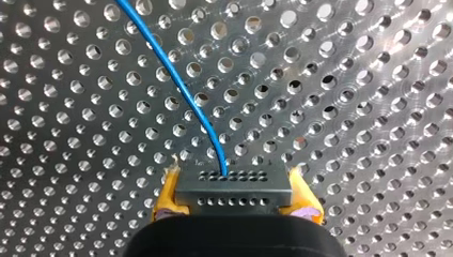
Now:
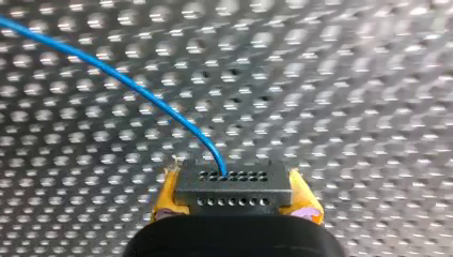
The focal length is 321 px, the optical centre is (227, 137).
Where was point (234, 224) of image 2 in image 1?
on the gripper
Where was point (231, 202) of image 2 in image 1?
moved
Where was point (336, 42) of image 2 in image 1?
out of view
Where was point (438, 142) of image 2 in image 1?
out of view
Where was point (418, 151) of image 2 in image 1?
out of view
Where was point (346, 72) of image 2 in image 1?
out of view
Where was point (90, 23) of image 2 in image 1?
[318, 13]
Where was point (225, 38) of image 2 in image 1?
out of view
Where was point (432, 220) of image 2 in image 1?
out of view
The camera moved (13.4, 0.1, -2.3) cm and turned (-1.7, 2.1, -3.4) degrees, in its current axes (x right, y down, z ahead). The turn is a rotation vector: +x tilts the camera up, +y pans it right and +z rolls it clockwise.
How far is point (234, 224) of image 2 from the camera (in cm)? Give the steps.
Same point in image 1: it moves with the camera, so can't triangulate
Depth by eye ≈ 8.2 cm
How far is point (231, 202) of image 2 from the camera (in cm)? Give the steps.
Same point in image 1: it moved, so can't triangulate
Depth by eye ≈ 11.6 cm
